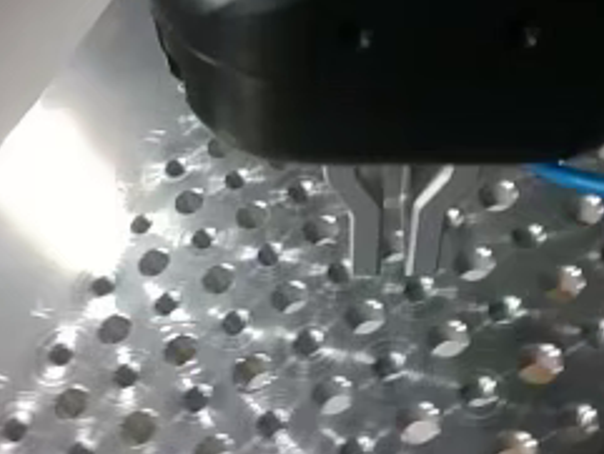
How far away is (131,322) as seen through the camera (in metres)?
0.193

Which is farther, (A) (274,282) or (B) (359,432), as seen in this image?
(A) (274,282)

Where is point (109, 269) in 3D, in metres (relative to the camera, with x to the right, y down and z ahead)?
(-0.051, 0.011, 0.205)

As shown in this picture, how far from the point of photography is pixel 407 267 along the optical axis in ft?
0.591

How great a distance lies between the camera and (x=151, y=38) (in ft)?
0.838

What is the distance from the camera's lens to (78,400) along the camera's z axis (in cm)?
18.5

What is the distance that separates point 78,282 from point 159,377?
0.131ft

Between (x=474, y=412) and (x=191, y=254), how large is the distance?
8.4cm

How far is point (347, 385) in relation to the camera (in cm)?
16.9

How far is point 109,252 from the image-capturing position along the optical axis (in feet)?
0.684

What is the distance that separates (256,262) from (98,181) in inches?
2.37

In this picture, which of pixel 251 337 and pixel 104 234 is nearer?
pixel 251 337

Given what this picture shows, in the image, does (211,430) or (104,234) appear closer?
(211,430)

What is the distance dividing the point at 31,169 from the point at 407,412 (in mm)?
139

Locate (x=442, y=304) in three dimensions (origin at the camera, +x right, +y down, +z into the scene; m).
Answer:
(0.032, 0.018, 0.174)

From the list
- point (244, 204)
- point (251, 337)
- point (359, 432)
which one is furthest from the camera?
point (244, 204)

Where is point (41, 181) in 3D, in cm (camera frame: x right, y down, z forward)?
(-7.7, -1.3, 23.0)

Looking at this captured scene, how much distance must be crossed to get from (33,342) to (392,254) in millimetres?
94

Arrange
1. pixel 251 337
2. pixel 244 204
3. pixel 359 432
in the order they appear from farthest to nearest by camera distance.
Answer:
pixel 244 204 → pixel 251 337 → pixel 359 432

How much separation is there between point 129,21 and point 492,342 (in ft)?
0.558

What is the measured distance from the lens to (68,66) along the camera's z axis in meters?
0.258

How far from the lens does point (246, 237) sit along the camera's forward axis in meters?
0.200

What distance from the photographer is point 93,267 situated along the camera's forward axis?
0.678ft
